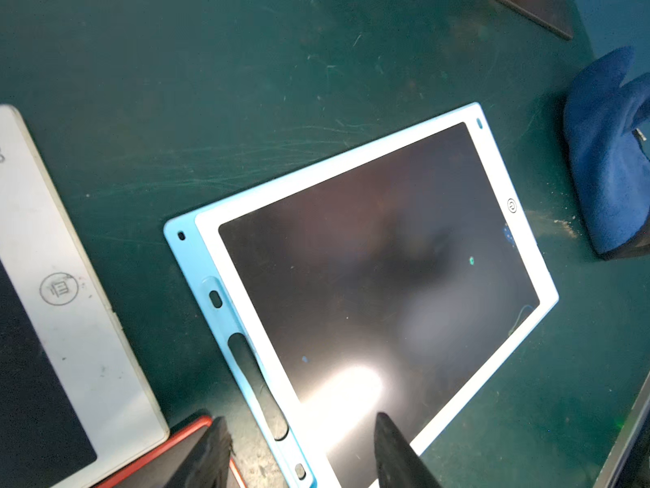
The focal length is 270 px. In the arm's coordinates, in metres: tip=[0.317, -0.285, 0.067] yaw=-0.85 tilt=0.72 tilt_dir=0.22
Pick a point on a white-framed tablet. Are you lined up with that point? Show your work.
White-framed tablet: at (38, 419)
Spot straight below the gripper: (260, 381)
Offset right in the image ≈ -0.092 m
Offset up in the image ≈ -0.005 m
Image right, in the arm's axes = (cos(yaw), sin(yaw)) = (cos(-0.85), sin(-0.85)) = (0.660, -0.751)
Image up, in the arm's axes = (-sin(yaw), cos(yaw)) = (0.751, 0.660)
Move = offset right × image right + offset up × image up = -0.092 × (0.660, -0.751) + (-0.005) × (0.751, 0.660) = (-0.064, 0.066) m
New position = tip + move = (0.317, -0.285) + (-0.064, 0.066) = (0.253, -0.219) m
Distance to move = √((-0.064)² + 0.066²) = 0.092 m
Lined up (within 0.02 m)? 0.092 ≥ 0.02, so no
